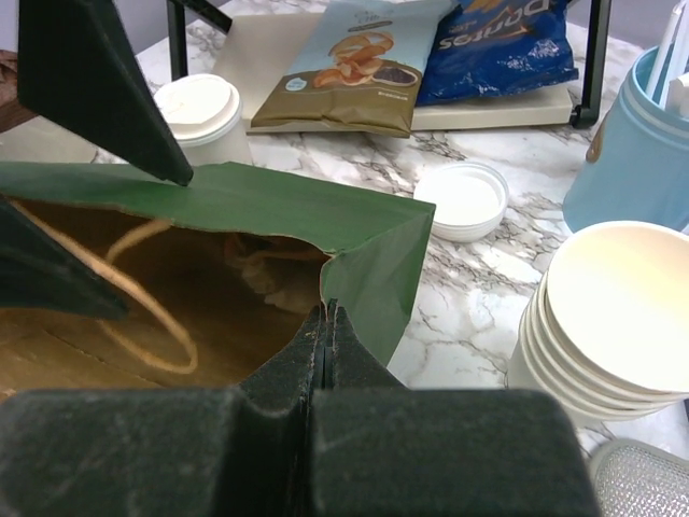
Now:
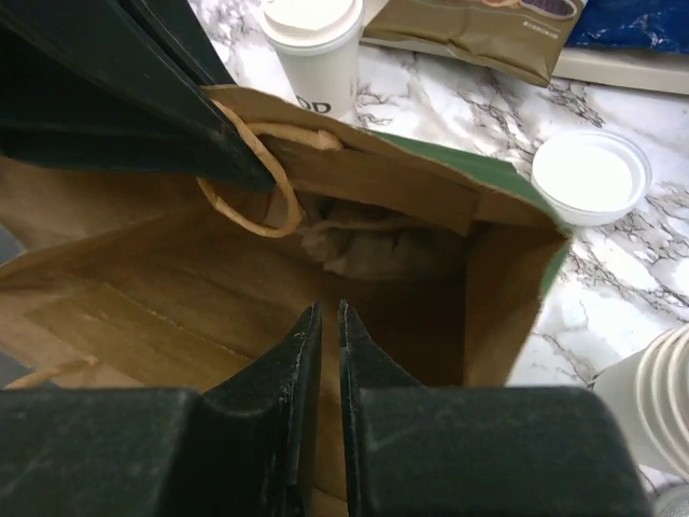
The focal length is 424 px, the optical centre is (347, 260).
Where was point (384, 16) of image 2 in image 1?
[266, 108]
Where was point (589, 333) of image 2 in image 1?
[497, 330]
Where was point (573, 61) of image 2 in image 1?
[428, 116]
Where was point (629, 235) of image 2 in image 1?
[508, 241]
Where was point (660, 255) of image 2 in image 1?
[537, 251]
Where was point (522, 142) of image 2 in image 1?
[404, 185]
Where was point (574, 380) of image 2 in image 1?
[495, 375]
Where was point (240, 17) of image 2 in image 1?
hidden
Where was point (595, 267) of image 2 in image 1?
[489, 273]
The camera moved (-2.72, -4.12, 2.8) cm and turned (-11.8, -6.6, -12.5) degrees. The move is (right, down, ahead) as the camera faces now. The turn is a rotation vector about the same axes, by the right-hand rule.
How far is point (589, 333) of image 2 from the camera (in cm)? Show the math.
Same point in image 1: (497, 330)
Lens distortion: small
Corrected for the turn = (497, 330) rotated by (11.8, 6.6, 12.5) degrees = (540, 281)
Shift in y = 281 - 333 = -52 px
Pixels from centre = 281 - 260 = 21 px
Depth = (focal length * move down - pixels from centre * move ahead) / shift = (424 * (-4.12) - 21 * 2.8) / (-52) = (-1746.88 - 58.8) / (-52) = -1805.68 / (-52) = 34.7 cm
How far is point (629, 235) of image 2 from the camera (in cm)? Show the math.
Same point in image 1: (508, 241)
Lens distortion: small
Corrected for the turn = (508, 241) rotated by (11.8, 6.6, 12.5) degrees = (581, 193)
Shift in x = 581 - 629 = -48 px
Pixels from centre = 581 - 347 = 234 px
Depth = (focal length * move right - pixels from centre * move ahead) / shift = (424 * (-2.72) - 234 * 2.8) / (-48) = (-1153.28 - 655.2) / (-48) = -1808.48 / (-48) = 37.7 cm
